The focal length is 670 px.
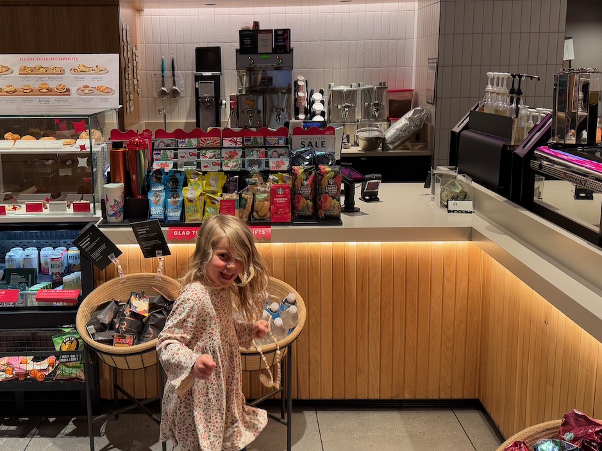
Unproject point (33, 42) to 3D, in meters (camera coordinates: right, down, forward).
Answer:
(-2.11, -1.44, 5.06)

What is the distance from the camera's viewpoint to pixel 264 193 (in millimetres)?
3104

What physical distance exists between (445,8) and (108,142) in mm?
3315

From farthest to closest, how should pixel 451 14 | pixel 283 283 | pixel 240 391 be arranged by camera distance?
pixel 451 14 > pixel 283 283 > pixel 240 391

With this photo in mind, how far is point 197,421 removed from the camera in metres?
2.20

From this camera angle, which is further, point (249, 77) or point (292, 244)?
point (249, 77)

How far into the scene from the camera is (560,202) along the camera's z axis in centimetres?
298

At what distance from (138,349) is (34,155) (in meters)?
1.17

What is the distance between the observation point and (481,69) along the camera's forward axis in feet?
18.5

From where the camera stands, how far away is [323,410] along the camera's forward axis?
11.0ft

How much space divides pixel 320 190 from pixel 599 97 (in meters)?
1.21

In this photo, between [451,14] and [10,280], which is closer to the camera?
[10,280]

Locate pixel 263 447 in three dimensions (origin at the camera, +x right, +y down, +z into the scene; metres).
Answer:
(-0.17, 0.98, 3.01)

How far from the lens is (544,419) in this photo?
2640 millimetres

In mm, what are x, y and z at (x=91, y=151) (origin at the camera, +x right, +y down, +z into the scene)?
(-976, -345, 3047)

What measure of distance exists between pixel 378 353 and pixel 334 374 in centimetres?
24

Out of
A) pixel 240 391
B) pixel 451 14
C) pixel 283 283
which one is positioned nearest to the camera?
pixel 240 391

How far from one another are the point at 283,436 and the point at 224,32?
4332 mm

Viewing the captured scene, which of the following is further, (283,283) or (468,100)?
(468,100)

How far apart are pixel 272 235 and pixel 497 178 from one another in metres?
1.09

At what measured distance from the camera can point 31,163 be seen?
313cm

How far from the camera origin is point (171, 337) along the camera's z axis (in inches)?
83.8

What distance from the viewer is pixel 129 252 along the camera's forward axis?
10.2ft
